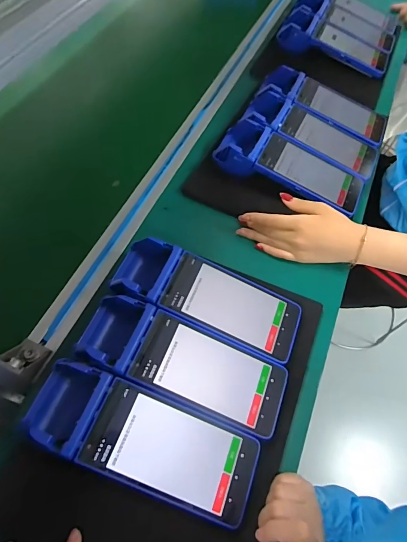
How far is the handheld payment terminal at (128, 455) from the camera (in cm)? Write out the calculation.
Endpoints: (38, 394), (250, 487)
Real span ≈ 21.9 cm
Apparent span = sqrt((250 - 38)^2 + (487 - 394)^2) = 232 px
Focal length ≈ 350 px
Depth = focal length * real span / apparent span = 350 * 21.9 / 232 = 33.0 cm
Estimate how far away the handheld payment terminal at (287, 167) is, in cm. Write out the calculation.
Endpoints: (221, 140), (360, 192)
Real span ≈ 22.9 cm
Apparent span = sqrt((360 - 221)^2 + (192 - 140)^2) = 148 px
Depth = focal length * real span / apparent span = 350 * 22.9 / 148 = 54.2 cm
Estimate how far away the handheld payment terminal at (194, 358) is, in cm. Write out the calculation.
Endpoints: (89, 323), (280, 407)
Real span ≈ 22.7 cm
Apparent span = sqrt((280 - 89)^2 + (407 - 323)^2) = 209 px
Depth = focal length * real span / apparent span = 350 * 22.7 / 209 = 38.0 cm
